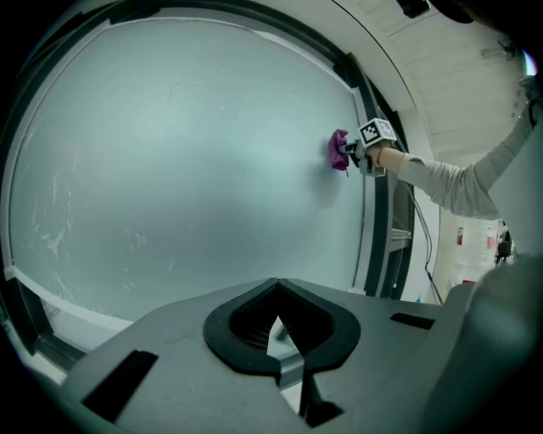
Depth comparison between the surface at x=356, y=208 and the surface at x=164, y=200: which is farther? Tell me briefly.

The surface at x=356, y=208 is the more distant one.

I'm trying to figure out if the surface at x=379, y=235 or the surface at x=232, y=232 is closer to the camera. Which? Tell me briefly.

Should be the surface at x=232, y=232.

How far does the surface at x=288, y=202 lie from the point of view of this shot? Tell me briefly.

The depth is 348 mm.

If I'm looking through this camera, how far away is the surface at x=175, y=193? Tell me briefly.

The depth is 227 mm.

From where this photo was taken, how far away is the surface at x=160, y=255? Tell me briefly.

Maybe 212 mm.

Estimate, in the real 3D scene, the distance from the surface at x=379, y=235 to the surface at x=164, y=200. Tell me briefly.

Straight line: 737 mm.

